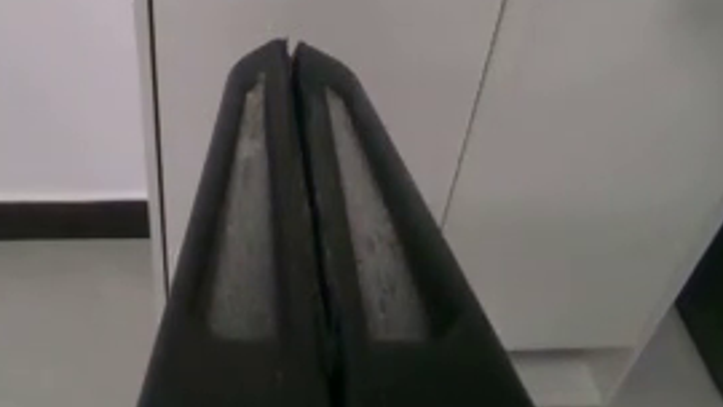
| nearer item, the spot at pixel (587, 341) vs the spot at pixel (668, 392) | spot at pixel (587, 341) |
| dist the spot at pixel (641, 70) to the spot at pixel (697, 402) (centimeters) | 63.9 |
| nearer of the spot at pixel (641, 70) and the spot at pixel (697, 402) | spot at pixel (641, 70) |
